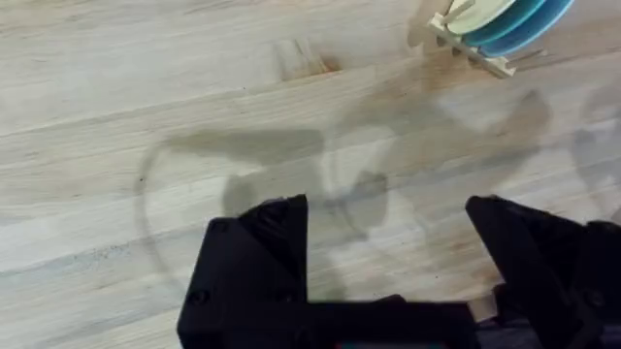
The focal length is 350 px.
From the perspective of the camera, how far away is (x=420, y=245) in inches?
17.88

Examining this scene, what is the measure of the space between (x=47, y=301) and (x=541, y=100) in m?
0.648

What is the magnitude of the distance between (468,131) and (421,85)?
0.283ft

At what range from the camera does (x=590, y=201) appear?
0.495 metres

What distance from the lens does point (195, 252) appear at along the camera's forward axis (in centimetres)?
40.6

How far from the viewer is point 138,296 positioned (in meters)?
0.398

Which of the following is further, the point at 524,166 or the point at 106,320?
the point at 524,166

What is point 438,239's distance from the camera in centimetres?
45.8

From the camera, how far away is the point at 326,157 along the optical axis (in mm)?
426

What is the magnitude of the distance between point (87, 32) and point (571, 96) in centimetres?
60.2

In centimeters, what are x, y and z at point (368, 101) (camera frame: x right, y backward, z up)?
(7.4, -43.1, 9.4)

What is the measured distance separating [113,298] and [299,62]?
34.1 centimetres

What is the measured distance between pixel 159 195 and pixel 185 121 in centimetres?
8.8

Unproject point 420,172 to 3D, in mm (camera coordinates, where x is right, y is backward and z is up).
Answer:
(143, -448, 8)

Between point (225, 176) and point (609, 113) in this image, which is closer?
point (225, 176)

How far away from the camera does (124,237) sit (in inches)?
15.43

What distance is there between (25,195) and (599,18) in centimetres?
74.0

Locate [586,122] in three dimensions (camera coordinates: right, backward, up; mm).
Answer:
(384, -486, 76)

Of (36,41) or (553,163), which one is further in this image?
(553,163)

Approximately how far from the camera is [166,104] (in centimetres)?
39.2

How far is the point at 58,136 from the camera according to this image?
0.375 m
